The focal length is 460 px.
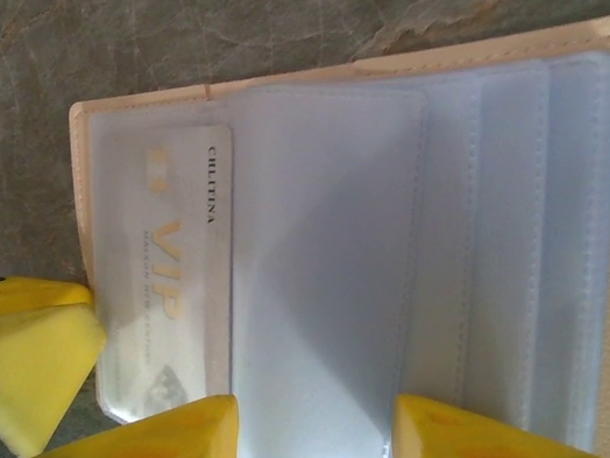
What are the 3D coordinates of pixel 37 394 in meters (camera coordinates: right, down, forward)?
(-0.070, 0.043, 0.118)

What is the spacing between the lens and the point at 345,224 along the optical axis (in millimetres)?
92

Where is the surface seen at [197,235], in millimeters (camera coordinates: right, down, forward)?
(-27, 2, 115)

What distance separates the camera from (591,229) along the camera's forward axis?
69 millimetres

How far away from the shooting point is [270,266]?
0.329ft

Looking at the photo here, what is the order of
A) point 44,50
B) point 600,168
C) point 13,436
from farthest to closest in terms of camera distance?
point 44,50, point 13,436, point 600,168

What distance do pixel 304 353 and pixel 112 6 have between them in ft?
0.418

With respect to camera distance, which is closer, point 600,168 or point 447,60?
point 600,168

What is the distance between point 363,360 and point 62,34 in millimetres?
157

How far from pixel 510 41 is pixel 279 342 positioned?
0.075m

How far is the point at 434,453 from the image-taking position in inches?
2.61

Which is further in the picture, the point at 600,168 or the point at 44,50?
the point at 44,50

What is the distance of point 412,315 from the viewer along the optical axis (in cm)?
8.8

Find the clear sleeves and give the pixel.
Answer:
[324,260]

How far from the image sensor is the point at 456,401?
0.276 ft

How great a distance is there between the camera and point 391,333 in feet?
0.294

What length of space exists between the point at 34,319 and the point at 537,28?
0.137m

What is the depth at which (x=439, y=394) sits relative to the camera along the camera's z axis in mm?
86
